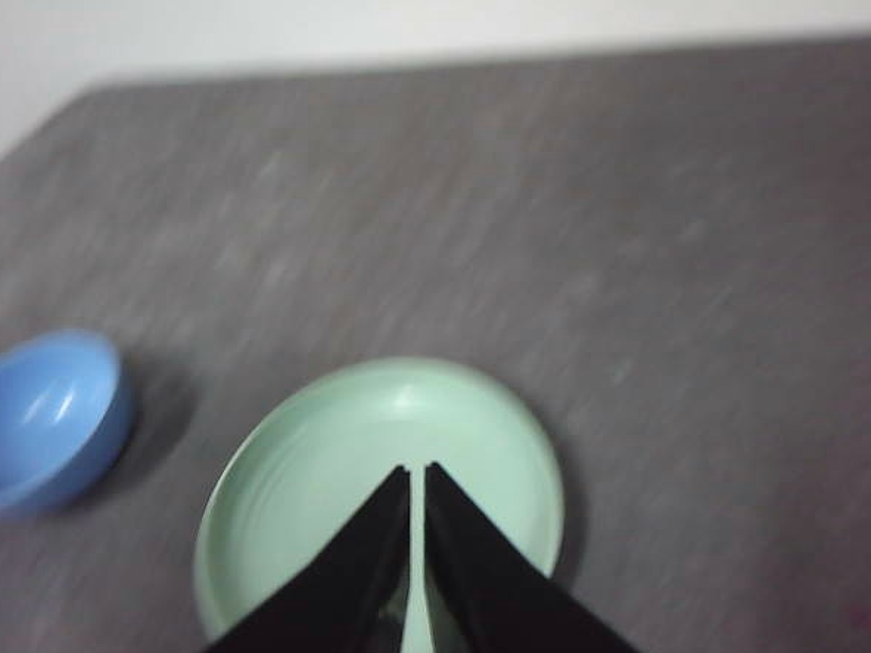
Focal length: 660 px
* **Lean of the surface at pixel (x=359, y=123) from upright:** 90°
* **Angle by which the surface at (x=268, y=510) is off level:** 9°
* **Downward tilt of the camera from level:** 46°
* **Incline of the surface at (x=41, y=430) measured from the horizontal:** 24°
